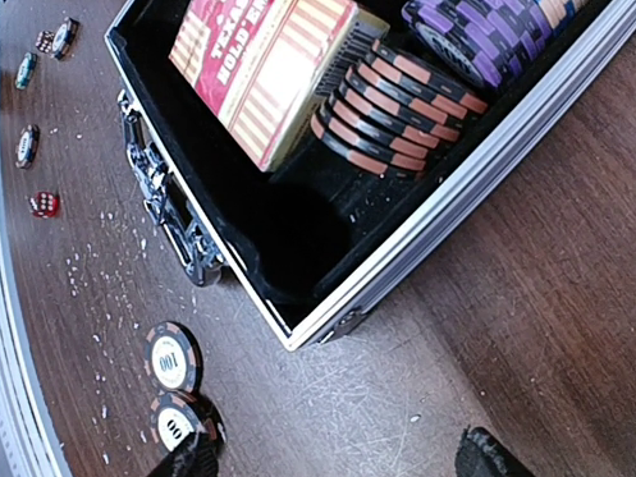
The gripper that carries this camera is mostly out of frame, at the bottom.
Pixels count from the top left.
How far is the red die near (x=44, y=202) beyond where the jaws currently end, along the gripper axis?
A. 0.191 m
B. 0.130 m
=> A
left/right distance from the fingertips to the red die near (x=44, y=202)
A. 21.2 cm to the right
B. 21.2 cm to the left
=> B
